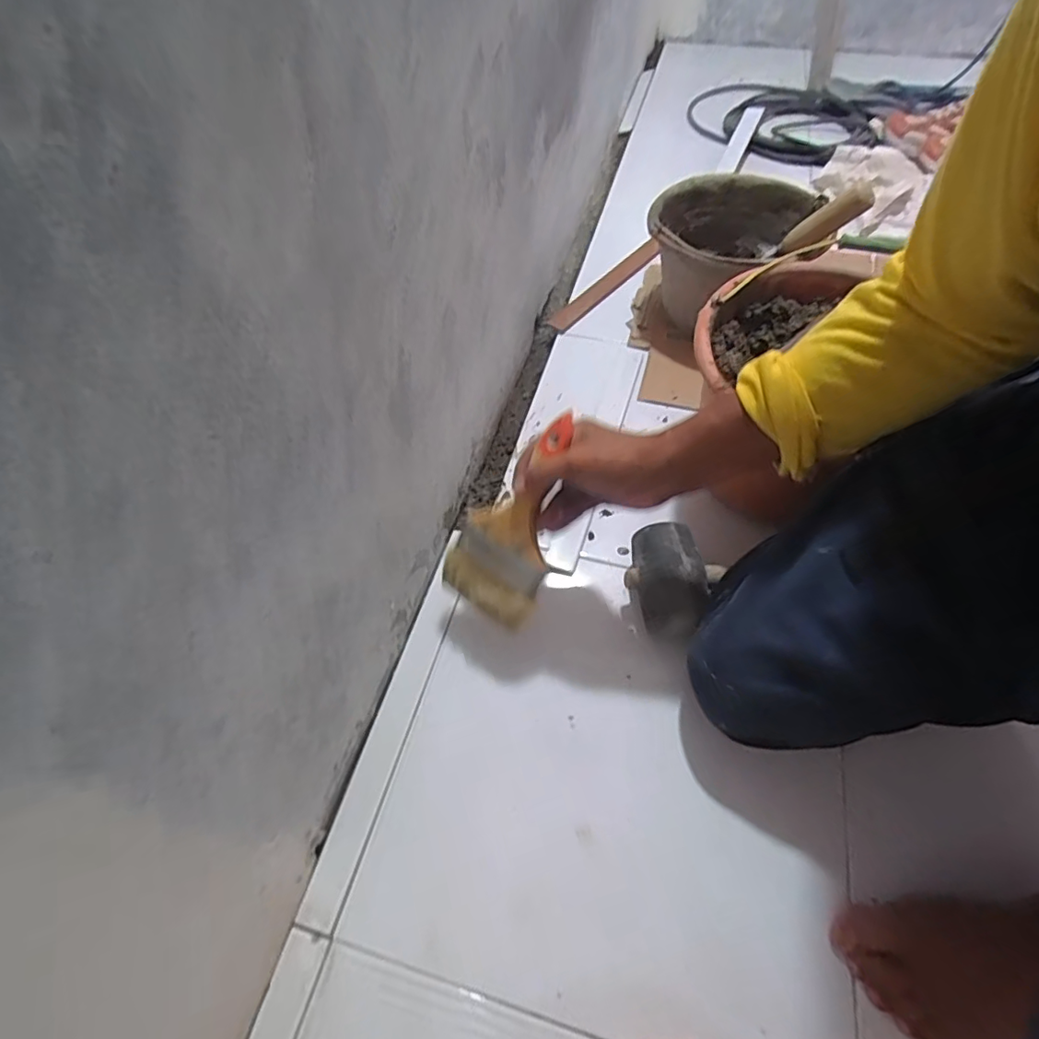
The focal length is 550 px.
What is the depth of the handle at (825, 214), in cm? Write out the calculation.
Edge pixels: (776, 254), (872, 189)
True size across the view: about 14.4 cm
Size in the image = sqrt((872 - 776)^2 + (254 - 189)^2) = 116 px
Distance = focal length * true size / size in the image = 550 * 14.4 / 116 = 68.3 cm
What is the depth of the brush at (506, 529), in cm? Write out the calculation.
Edge pixels: (571, 413), (473, 607)
True size across the view: about 20.9 cm
Size in the image = sqrt((571 - 473)^2 + (607 - 413)^2) = 217 px
Distance = focal length * true size / size in the image = 550 * 20.9 / 217 = 53.0 cm
